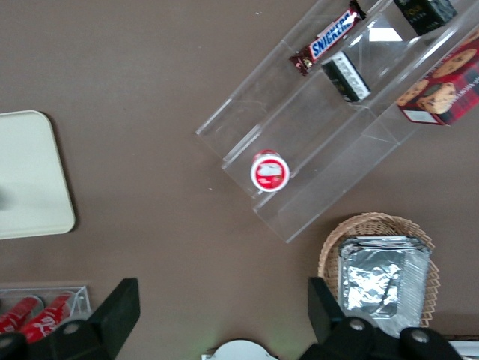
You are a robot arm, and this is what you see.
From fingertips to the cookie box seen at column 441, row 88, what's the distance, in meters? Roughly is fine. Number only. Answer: 0.34
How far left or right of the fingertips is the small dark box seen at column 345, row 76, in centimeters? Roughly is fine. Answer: 16 right
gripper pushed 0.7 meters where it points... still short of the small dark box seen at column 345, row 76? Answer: nope
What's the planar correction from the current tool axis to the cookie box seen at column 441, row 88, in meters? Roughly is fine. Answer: 0.24 right, 0.14 up
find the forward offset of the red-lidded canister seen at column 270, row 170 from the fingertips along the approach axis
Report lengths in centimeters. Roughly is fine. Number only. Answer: 27
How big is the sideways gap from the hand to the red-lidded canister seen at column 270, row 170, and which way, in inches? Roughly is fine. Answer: 2 right
